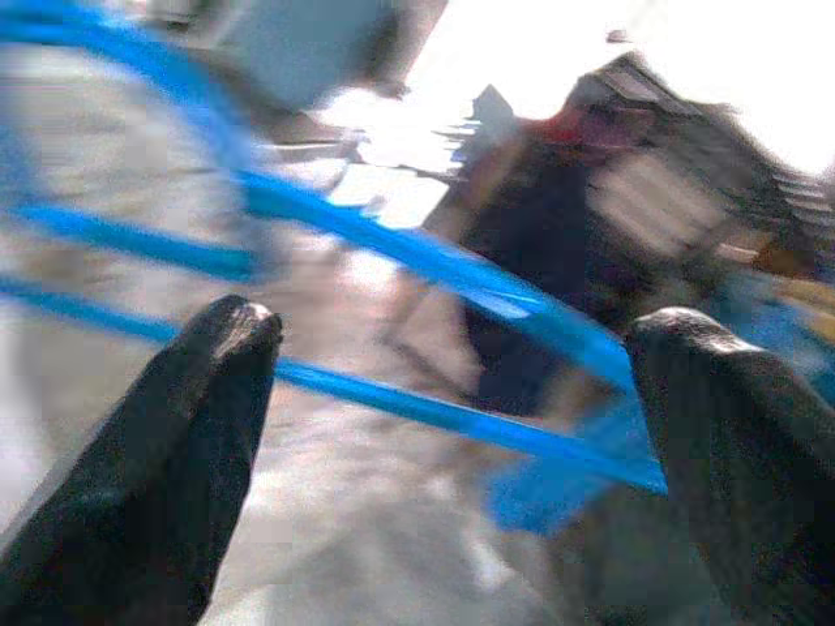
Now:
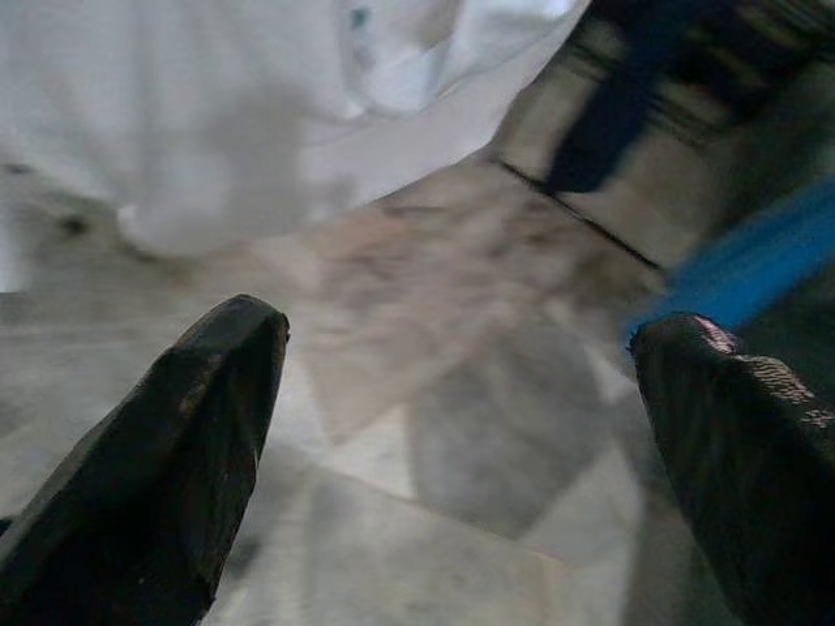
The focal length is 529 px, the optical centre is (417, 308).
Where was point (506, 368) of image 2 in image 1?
[383, 548]
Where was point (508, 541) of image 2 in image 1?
out of view
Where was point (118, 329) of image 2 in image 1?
out of view
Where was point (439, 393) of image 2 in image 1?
[308, 573]
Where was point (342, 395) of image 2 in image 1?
hidden
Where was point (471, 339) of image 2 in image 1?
[349, 515]
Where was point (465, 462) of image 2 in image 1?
out of view
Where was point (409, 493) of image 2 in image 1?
out of view
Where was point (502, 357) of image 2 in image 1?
[380, 536]
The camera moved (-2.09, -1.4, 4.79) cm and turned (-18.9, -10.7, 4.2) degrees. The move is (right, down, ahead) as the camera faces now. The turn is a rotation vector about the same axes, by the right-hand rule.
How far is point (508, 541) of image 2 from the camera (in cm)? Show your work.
Same point in image 1: out of view, so can't triangulate
Depth by eye ≈ 84.6 cm
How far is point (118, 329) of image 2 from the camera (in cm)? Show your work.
Same point in image 1: out of view, so can't triangulate
Depth by eye ≈ 83.9 cm
